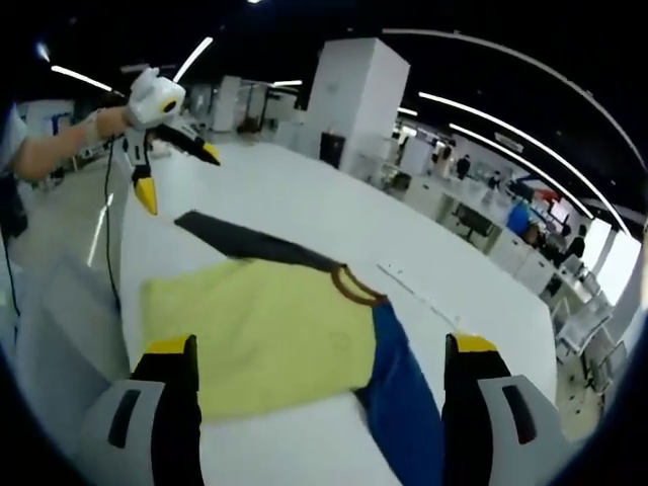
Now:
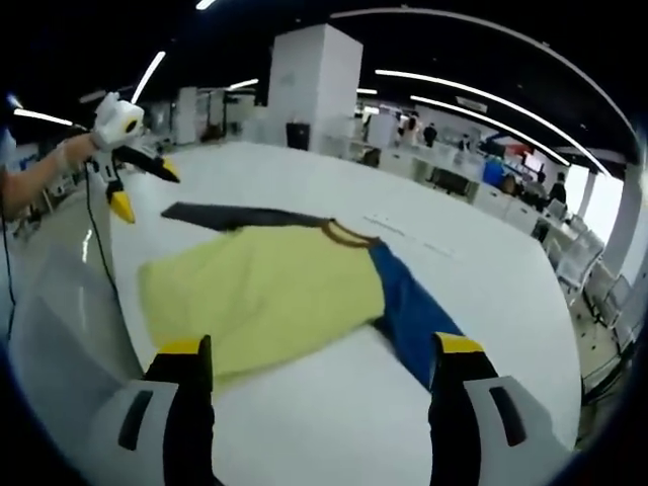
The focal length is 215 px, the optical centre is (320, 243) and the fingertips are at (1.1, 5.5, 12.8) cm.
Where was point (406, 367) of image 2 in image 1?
[377, 443]
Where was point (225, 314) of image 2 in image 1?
[217, 354]
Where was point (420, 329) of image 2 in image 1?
[399, 407]
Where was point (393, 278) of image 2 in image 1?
[388, 346]
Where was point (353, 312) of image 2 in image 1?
[339, 376]
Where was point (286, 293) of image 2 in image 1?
[279, 344]
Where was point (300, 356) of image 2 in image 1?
[279, 410]
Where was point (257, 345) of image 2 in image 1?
[241, 393]
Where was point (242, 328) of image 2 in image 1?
[230, 372]
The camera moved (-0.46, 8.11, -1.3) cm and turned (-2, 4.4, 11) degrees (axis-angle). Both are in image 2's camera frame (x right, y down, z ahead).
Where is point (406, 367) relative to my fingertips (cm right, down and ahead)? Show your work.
Match in image 1: (377, 443)
Lens distortion: too large to triangulate
Depth ≈ 22.0 cm
Right of the camera ≈ 10.8 cm
Down from the camera ≈ 15.4 cm
Offset = (right, down, depth) - fingertips = (10.8, 15.4, 22.0) - (1.1, 5.5, 12.8) = (9.7, 9.9, 9.2) cm
Between the fingers? no
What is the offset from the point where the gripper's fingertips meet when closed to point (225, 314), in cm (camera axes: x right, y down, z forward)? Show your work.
Match in image 1: (217, 354)
Lens distortion: too large to triangulate
Depth ≈ 25.2 cm
Right of the camera ≈ -12.4 cm
Down from the camera ≈ 9.3 cm
Offset = (right, down, depth) - fingertips = (-12.4, 9.3, 25.2) - (1.1, 5.5, 12.8) = (-13.5, 3.8, 12.4) cm
Between the fingers? no
